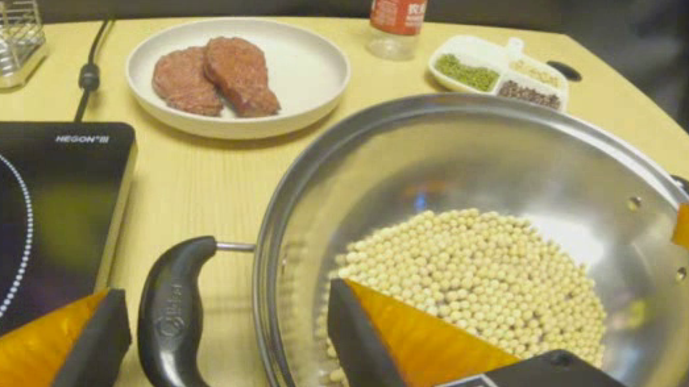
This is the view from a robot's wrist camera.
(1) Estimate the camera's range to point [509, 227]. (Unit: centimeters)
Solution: 27.5 cm
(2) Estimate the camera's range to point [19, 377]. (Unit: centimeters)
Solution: 7.2 cm
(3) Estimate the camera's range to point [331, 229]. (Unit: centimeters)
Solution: 22.8 cm
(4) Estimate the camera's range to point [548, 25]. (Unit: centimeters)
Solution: 65.3 cm
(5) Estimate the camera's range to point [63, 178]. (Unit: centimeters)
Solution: 19.5 cm
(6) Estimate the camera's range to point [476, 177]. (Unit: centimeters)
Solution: 28.6 cm
